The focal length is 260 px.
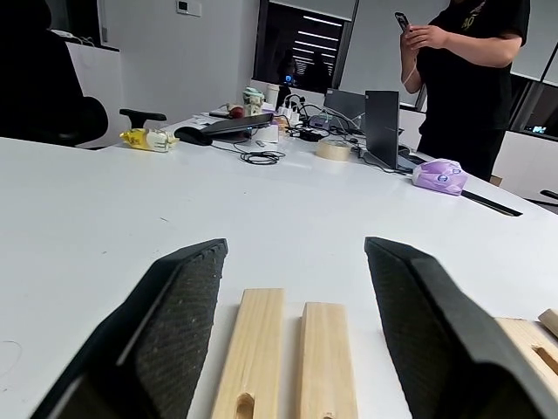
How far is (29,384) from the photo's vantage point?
0.478 feet

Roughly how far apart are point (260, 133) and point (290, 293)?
750 mm

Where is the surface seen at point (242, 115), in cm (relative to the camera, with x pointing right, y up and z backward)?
(-18.8, 45.9, -108.4)

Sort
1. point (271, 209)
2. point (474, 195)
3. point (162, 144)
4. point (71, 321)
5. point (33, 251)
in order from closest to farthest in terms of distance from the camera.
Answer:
point (71, 321)
point (33, 251)
point (271, 209)
point (162, 144)
point (474, 195)

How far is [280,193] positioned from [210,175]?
145 millimetres

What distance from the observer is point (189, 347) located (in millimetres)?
71

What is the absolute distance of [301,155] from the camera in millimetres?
823

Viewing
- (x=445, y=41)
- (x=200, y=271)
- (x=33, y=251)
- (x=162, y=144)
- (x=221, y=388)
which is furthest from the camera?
(x=445, y=41)

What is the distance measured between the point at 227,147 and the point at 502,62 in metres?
1.020

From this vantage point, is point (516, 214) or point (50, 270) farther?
point (516, 214)

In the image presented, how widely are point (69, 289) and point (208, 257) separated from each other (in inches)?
7.83

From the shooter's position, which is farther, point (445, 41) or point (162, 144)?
point (445, 41)

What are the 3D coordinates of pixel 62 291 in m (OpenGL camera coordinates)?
(-0.178, -0.050, -0.208)

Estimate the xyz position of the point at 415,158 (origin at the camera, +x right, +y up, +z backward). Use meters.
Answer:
(0.520, 0.284, -1.089)

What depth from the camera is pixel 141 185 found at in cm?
41.3

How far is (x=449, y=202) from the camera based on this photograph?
645 mm

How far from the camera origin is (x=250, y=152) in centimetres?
71.5

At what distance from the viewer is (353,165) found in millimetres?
836

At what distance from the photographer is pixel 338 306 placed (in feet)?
0.730

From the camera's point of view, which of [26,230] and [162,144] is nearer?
[26,230]

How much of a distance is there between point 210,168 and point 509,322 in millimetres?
531

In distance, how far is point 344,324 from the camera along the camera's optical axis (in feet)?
0.681

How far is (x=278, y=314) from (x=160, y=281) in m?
0.150
